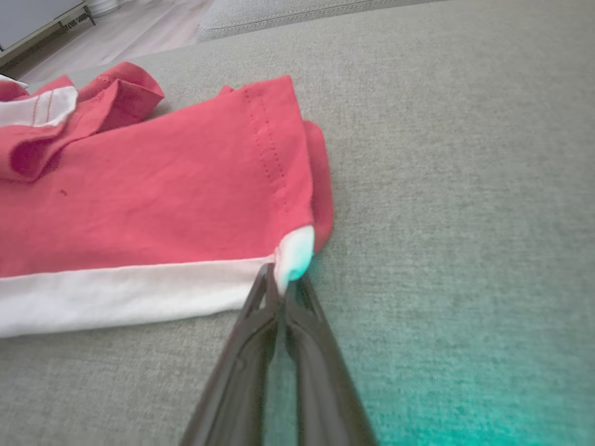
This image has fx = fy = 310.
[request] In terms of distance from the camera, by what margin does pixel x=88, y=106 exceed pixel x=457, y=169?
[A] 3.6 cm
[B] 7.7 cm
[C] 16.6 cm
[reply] [A] 3.6 cm
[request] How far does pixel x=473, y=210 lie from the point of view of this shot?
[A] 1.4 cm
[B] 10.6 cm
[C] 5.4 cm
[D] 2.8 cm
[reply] [B] 10.6 cm
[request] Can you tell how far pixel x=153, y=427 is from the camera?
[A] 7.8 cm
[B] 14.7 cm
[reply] [A] 7.8 cm
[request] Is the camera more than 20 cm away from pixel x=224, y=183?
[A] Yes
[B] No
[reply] [B] No
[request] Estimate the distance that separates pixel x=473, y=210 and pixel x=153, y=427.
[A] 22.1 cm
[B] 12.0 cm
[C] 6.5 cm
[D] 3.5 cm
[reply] [B] 12.0 cm
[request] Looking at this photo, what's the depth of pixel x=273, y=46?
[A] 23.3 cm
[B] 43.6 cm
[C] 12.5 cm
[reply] [A] 23.3 cm
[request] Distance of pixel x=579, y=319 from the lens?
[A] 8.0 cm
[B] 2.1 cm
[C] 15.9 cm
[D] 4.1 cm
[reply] [A] 8.0 cm
